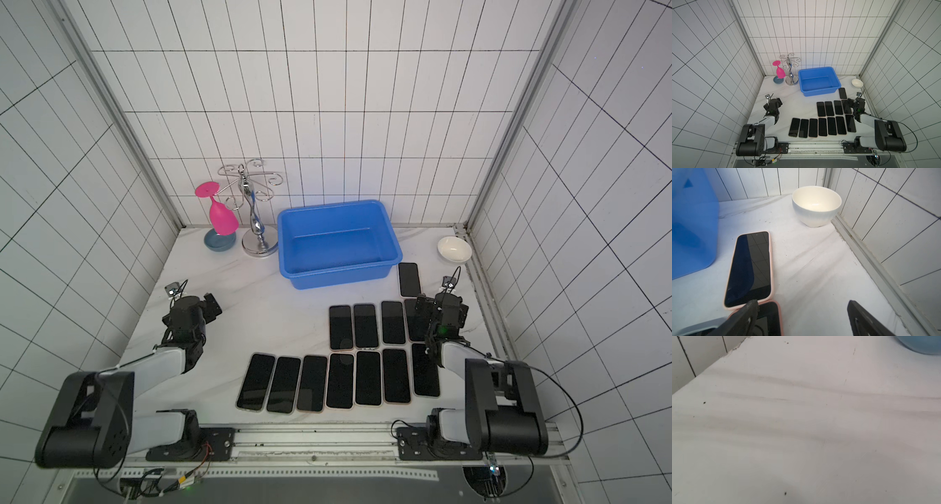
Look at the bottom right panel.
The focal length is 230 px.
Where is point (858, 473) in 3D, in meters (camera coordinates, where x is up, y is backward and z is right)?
(-0.041, -0.197, 0.044)

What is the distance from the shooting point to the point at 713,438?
21.1 cm

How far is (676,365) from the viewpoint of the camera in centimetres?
31.2

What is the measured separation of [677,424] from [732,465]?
2.65 inches

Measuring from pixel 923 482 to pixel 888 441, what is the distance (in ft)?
0.14

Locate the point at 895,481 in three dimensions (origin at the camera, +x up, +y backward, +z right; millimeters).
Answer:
(-47, -194, 74)

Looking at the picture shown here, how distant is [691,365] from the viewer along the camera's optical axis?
0.33 m

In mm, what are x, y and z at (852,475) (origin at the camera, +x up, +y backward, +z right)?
(-42, -196, 39)

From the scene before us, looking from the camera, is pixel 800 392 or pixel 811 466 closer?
pixel 811 466

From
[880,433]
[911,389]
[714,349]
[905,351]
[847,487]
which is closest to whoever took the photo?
[847,487]

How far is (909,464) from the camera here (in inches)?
7.97

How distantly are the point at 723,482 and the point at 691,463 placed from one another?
0.106ft

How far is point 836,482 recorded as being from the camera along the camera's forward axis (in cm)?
19.2

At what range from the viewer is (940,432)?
22.1 centimetres

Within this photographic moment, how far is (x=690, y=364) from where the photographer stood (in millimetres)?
327

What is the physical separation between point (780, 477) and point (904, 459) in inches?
4.25

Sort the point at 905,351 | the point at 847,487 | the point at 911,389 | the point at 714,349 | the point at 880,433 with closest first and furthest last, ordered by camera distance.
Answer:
1. the point at 847,487
2. the point at 880,433
3. the point at 911,389
4. the point at 905,351
5. the point at 714,349

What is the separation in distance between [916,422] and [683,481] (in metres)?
0.21

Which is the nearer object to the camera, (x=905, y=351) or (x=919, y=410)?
(x=919, y=410)

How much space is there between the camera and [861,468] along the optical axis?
0.20m

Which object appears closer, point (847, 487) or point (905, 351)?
point (847, 487)

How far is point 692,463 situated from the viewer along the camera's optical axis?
197 millimetres

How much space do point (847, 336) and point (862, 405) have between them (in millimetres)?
110
